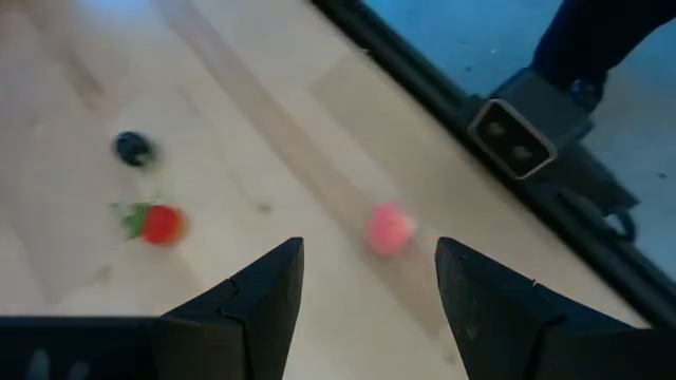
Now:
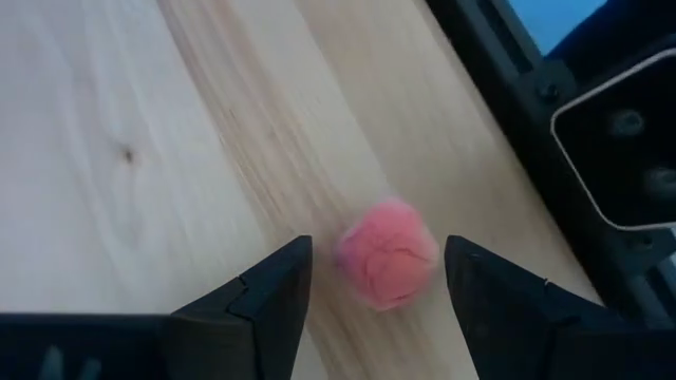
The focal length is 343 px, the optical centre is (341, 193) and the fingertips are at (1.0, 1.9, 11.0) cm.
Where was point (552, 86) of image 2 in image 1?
[473, 110]
